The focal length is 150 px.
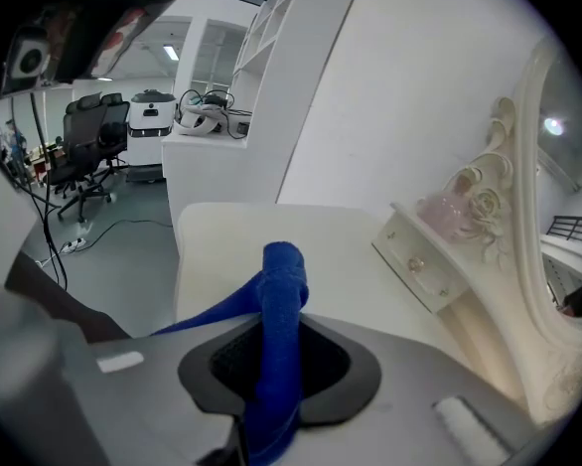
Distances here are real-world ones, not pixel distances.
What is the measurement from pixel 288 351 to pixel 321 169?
0.625 meters

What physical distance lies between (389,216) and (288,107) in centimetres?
61.6

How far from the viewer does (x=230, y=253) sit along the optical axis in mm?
154

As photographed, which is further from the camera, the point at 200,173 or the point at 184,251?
the point at 200,173

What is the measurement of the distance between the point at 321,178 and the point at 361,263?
46.2cm

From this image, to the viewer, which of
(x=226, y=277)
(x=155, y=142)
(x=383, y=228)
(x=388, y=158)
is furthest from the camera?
(x=155, y=142)

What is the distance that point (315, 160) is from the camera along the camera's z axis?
61.2 cm

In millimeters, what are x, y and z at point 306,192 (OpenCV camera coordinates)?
(71, -187, 675)

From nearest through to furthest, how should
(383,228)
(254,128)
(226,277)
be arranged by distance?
(226,277) < (383,228) < (254,128)

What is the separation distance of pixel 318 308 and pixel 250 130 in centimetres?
70.7

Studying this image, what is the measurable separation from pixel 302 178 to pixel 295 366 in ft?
2.336

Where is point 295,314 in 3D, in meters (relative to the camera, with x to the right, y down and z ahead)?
(0.003, 0.050, 0.085)

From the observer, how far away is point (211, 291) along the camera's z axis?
11.5 centimetres

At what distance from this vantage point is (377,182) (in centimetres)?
40.2

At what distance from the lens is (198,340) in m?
0.056

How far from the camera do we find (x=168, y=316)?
1.975 feet

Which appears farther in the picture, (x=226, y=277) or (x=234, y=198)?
(x=234, y=198)

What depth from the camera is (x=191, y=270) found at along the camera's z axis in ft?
0.398

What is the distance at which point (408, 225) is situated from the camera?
0.208 m

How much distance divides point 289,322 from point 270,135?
0.747 metres

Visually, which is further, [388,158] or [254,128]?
[254,128]

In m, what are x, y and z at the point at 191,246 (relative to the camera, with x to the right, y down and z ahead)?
(-0.107, 0.014, 0.141)

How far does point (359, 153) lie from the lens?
17.42 inches
